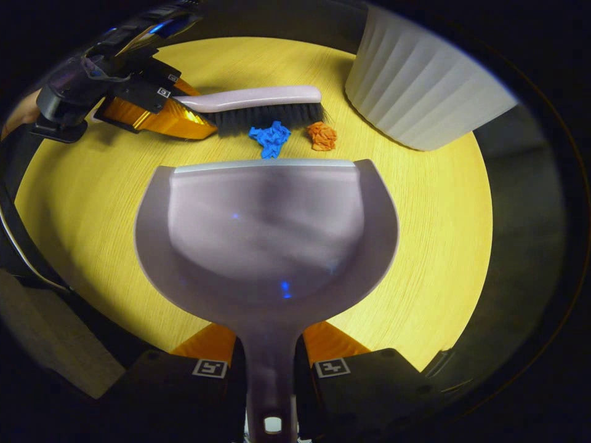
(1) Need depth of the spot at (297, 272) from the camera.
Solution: 155 millimeters
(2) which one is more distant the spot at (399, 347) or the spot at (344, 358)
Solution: the spot at (399, 347)
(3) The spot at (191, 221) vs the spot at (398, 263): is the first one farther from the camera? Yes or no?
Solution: no
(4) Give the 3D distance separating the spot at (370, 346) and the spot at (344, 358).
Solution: 158 millimeters
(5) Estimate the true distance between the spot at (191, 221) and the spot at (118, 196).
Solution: 133 millimeters
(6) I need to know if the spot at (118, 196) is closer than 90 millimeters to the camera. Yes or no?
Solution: no
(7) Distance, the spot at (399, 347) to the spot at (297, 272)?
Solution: 197 millimeters
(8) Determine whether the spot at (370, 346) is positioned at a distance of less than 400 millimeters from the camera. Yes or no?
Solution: yes
